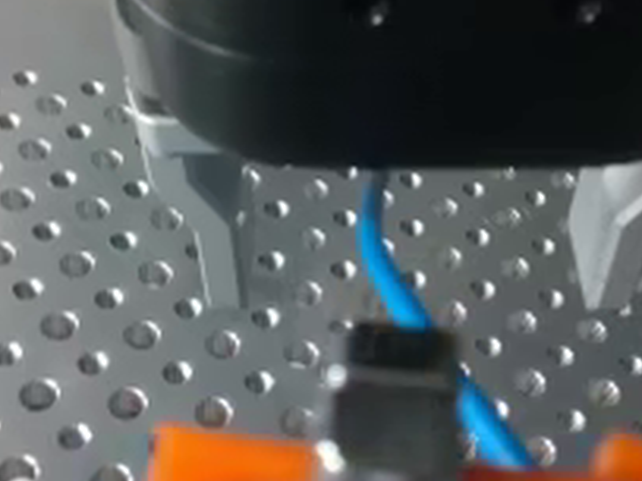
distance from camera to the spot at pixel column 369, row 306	25.7cm.
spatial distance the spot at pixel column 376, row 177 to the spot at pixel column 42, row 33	12.0cm.
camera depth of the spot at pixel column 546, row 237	28.5cm.
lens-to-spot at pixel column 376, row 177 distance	27.8cm.
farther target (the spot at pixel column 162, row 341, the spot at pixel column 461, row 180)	The spot at pixel column 461, row 180.
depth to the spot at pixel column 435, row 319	25.7cm.
